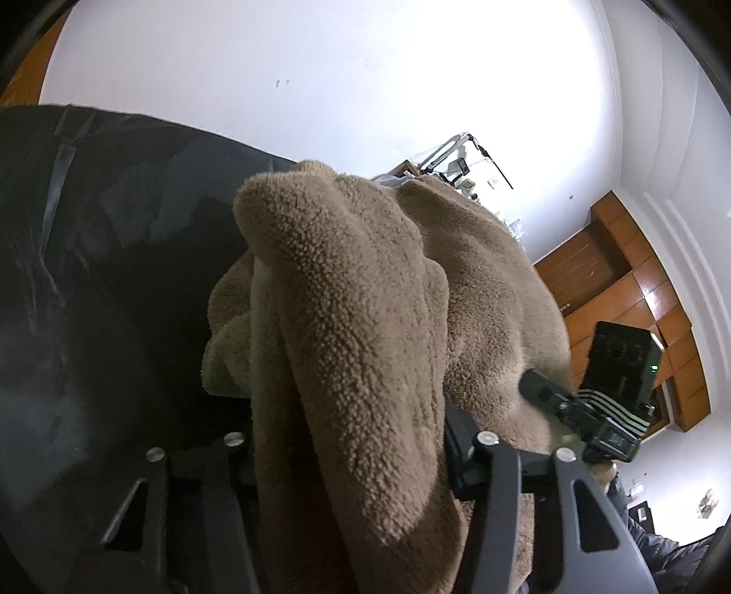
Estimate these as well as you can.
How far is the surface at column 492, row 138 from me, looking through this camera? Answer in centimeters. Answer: 147
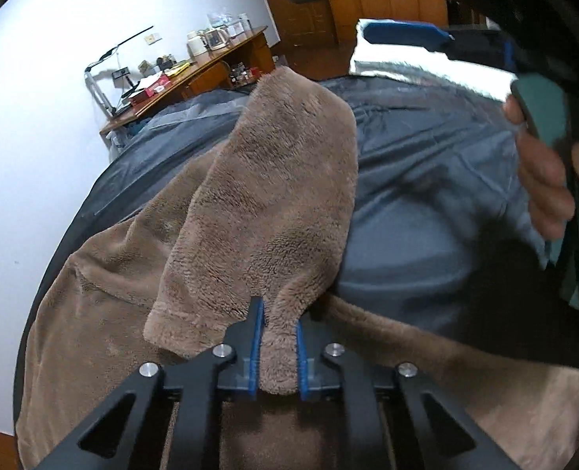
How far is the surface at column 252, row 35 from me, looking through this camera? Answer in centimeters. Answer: 150
